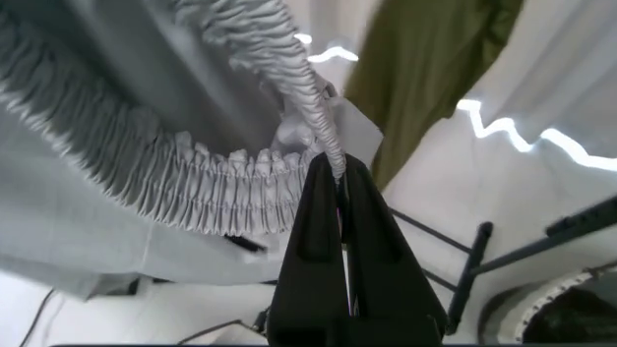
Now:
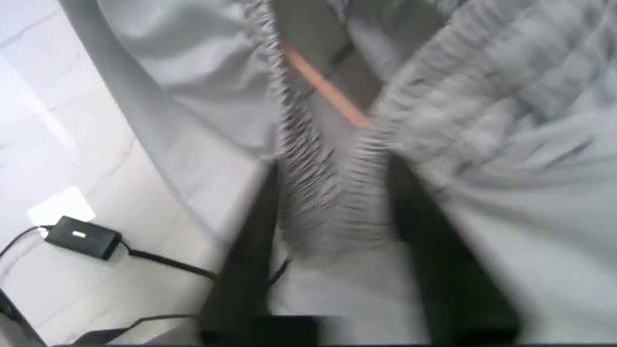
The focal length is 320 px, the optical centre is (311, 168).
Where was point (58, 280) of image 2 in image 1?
[97, 328]
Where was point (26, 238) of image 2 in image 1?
[53, 298]
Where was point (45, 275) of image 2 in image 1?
[83, 327]
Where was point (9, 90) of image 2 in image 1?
out of view
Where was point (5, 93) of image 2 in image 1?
out of view
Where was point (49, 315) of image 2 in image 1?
out of view
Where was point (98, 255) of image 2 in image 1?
[125, 293]
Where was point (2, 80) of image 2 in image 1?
out of view
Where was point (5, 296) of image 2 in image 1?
out of view
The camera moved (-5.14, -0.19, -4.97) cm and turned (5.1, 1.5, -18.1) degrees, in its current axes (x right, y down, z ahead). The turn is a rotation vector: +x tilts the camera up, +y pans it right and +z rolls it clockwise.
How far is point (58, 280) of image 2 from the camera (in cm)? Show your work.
Match in image 1: (97, 328)
Lens distortion: too large to triangulate
Depth: about 102.1 cm
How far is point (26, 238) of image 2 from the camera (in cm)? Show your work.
Match in image 1: (53, 298)
Lens distortion: too large to triangulate
Depth: about 106.9 cm
